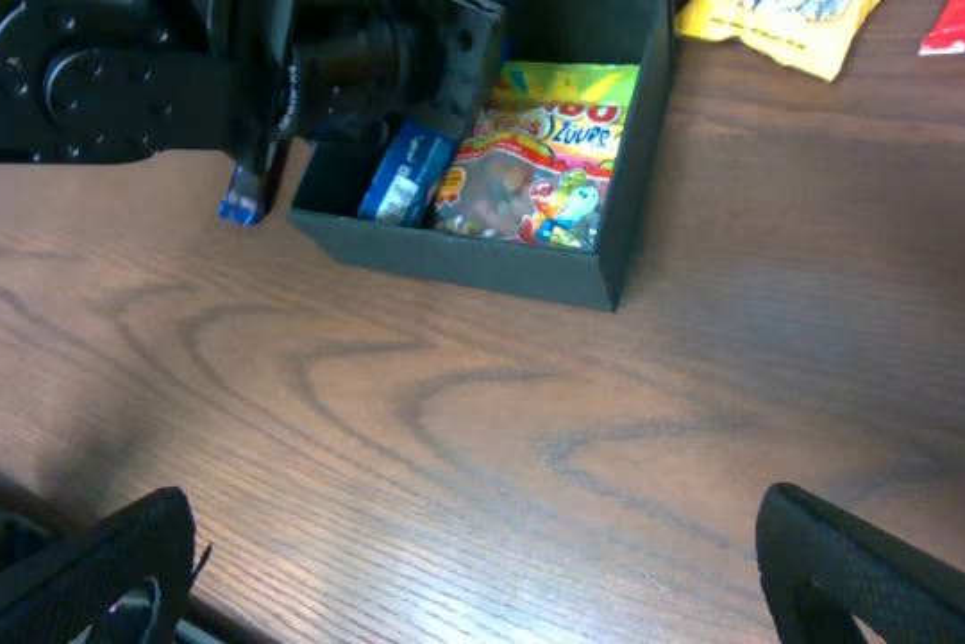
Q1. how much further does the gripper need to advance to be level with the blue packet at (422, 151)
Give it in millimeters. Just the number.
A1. 340

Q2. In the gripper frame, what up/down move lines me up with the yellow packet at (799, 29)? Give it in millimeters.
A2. up 86

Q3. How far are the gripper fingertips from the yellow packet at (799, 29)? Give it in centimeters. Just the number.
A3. 39.1

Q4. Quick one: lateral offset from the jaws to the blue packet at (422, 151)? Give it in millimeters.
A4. left 33

